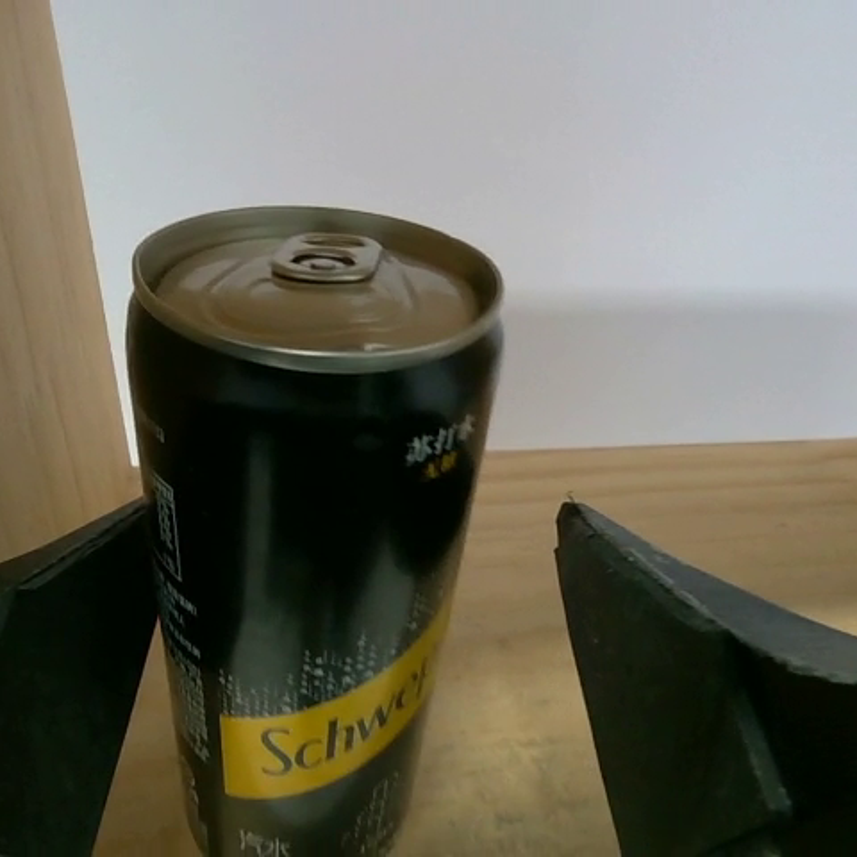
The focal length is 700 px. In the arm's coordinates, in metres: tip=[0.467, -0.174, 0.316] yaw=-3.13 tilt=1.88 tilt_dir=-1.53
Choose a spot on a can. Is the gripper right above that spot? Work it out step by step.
Can: pixel (315, 349)
Spot straight below the gripper: (345, 750)
Gap right in the picture ≈ -0.006 m
Gap up in the picture ≈ -0.043 m, after correcting for the viewing angle (in raw pixels, the point is above the landing spot)
Picture right, in the arm's axes = (cos(yaw), sin(yaw)) = (cos(-3.13), sin(-3.13)) = (-1.000, -0.012)
Picture up, in the arm's axes = (-sin(yaw), cos(yaw)) = (0.012, -1.000)
Move = gap right × picture right + gap up × picture up = -0.006 × (-1.000, -0.012) + (-0.043) × (0.012, -1.000) = (0.005, 0.043) m
Target = tip + move = (0.467, -0.174) + (0.005, 0.043) = (0.472, -0.131) m
Distance to move = √(0.005² + 0.043²) = 0.043 m
Lined up (within 0.02 m)? 0.043 ≥ 0.02, so no
